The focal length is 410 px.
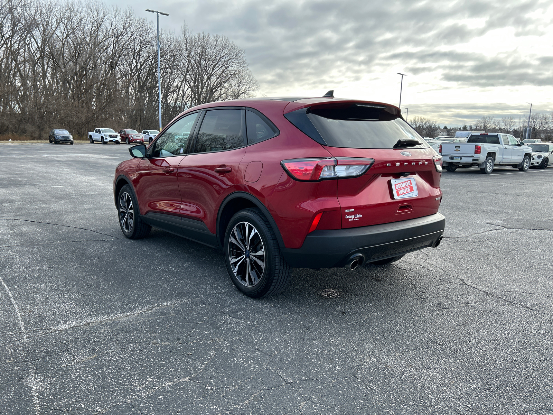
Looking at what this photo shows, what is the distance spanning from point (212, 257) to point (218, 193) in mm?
1269

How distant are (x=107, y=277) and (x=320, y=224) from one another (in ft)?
7.95

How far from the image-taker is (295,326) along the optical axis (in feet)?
10.6

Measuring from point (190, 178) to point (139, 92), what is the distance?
63473mm

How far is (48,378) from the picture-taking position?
8.25 feet

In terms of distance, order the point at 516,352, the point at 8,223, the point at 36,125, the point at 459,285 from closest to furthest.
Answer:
the point at 516,352 < the point at 459,285 < the point at 8,223 < the point at 36,125

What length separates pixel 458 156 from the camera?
61.5 feet

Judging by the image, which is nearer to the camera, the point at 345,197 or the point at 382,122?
the point at 345,197

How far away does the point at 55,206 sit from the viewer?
8.15 meters

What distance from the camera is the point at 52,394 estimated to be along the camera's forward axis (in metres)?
2.36

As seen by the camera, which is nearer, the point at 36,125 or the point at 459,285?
the point at 459,285

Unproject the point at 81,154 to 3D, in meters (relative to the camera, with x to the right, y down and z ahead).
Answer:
(-12.29, -3.35, 26.19)

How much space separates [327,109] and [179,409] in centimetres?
251

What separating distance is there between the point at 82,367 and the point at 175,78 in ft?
208

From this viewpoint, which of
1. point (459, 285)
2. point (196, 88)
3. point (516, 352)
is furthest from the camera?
point (196, 88)

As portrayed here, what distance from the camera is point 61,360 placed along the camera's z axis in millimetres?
2717

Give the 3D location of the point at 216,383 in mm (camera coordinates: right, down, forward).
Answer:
(-358, 1052, 2488)

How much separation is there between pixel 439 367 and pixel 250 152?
223 cm

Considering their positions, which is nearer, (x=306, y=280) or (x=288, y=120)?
(x=288, y=120)

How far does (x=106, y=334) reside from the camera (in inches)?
121

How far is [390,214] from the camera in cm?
346

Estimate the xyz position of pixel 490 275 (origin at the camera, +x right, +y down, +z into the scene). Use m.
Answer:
(2.30, 0.73, 4.46)

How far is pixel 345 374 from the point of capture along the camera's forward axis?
259 centimetres
